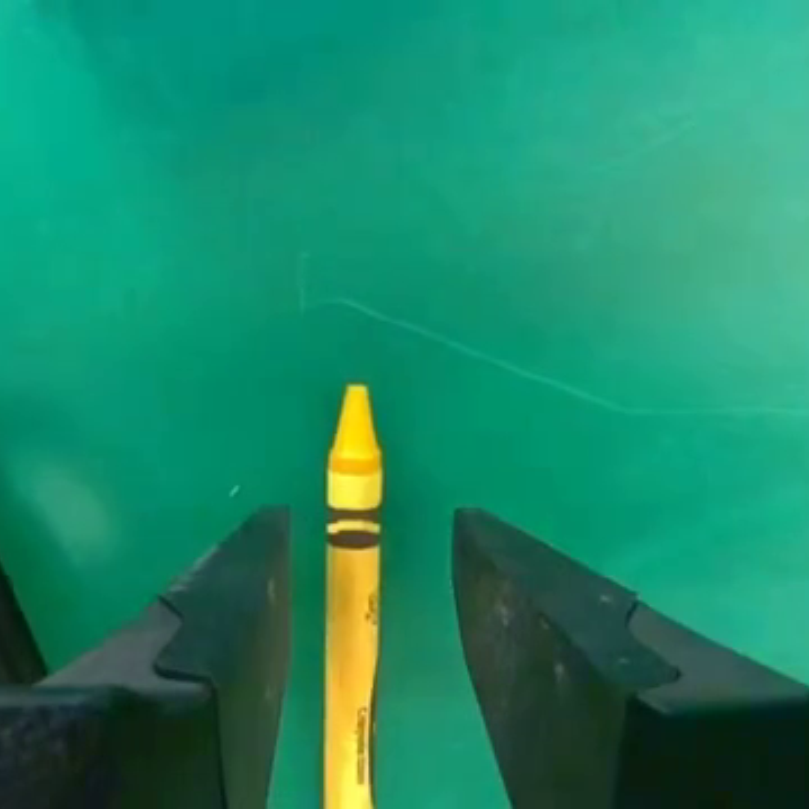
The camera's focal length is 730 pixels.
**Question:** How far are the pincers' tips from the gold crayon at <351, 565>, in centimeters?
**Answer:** 0.7

